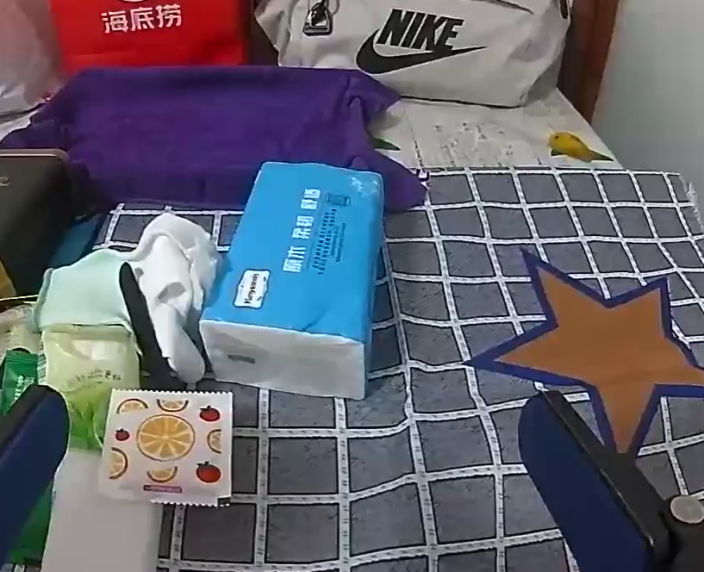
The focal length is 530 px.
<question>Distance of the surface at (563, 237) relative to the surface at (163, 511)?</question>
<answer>Around 0.353 m, point to point.</answer>
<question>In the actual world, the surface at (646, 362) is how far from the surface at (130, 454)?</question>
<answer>It's about 0.319 m.</answer>
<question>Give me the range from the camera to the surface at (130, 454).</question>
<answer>The depth is 0.233 m.</answer>
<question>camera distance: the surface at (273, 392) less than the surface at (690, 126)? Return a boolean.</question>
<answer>true</answer>
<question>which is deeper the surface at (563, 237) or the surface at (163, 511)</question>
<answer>The surface at (563, 237) is the more distant one.</answer>
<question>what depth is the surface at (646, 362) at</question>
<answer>Approximately 0.319 m.</answer>
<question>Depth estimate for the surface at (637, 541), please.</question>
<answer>Roughly 0.064 m from the viewpoint.</answer>
